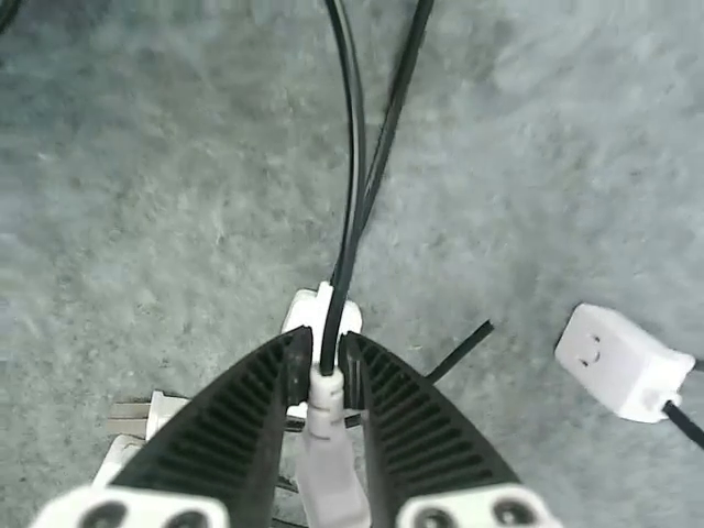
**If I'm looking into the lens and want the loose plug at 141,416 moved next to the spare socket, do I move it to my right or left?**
left

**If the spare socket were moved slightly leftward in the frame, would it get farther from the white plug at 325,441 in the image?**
no

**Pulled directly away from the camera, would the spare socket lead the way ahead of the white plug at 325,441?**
yes

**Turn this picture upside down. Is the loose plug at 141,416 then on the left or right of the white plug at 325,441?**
right

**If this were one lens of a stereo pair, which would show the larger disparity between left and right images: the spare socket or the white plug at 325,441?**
the white plug

